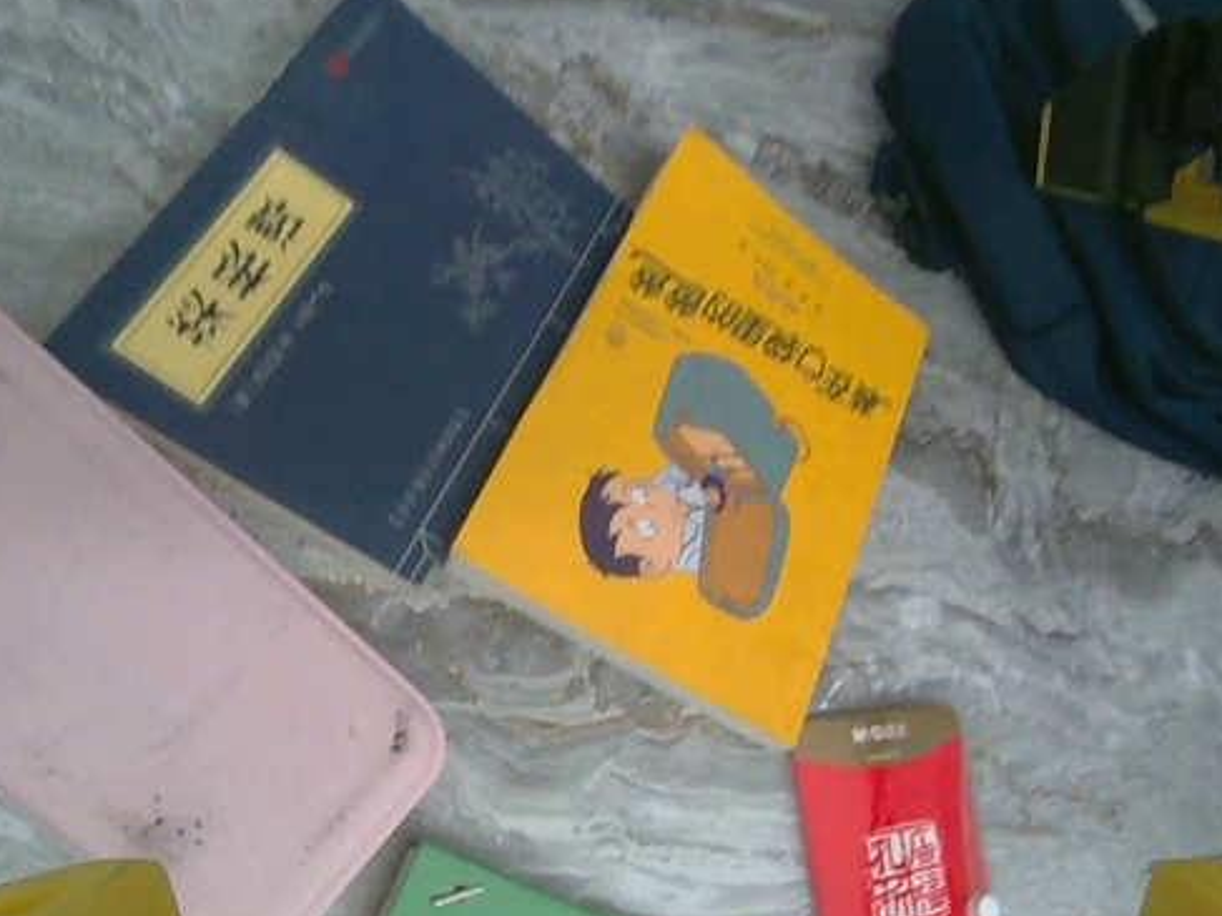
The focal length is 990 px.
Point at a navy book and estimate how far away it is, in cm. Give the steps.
Location: (342, 312)
Edge pixels: (206, 159), (511, 424)
Size in the image = √((511 - 206)² + (424 - 159)²) = 404 px
Actual size ≈ 13.1 cm
Depth = focal length × actual size / size in the image = 990 × 13.1 / 404 = 32.1 cm
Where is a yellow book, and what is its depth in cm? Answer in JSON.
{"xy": [676, 500], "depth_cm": 36.3}
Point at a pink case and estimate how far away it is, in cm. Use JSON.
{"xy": [41, 596], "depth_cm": 25.4}
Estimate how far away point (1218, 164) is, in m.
0.337
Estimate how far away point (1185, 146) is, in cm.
35.7
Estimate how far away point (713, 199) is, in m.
0.402
